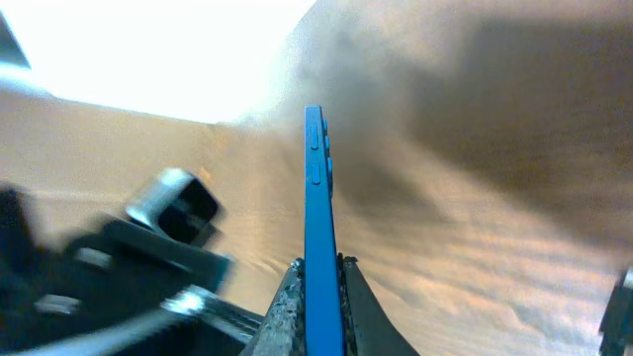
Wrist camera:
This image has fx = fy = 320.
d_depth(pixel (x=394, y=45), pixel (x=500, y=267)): 3.7 inches
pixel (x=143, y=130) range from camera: 30.8 inches
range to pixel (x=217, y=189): 29.2 inches
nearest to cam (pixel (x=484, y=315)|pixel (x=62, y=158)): pixel (x=484, y=315)
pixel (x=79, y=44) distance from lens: 20.9 inches
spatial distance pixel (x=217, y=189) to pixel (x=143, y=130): 9.6 inches
